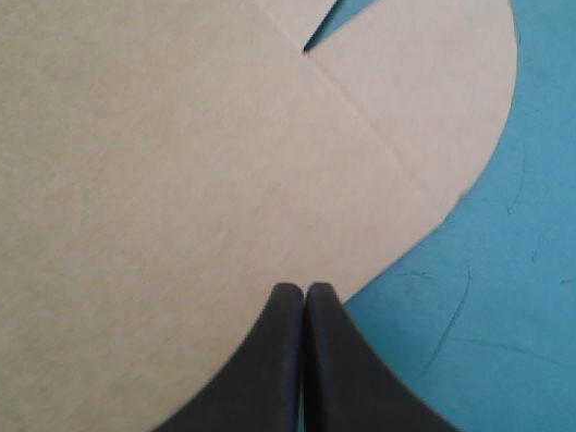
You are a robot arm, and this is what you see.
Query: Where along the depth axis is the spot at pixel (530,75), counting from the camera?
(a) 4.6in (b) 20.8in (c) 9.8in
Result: c
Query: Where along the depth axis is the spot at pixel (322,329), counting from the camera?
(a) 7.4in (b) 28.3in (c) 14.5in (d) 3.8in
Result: d
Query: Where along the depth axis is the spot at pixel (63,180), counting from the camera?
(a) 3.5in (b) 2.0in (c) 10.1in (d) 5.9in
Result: c
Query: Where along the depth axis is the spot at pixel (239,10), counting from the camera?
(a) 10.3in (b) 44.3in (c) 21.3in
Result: a
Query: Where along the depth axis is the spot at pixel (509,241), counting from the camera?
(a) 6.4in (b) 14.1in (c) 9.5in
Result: c
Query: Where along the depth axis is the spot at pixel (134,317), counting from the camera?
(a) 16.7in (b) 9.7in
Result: b
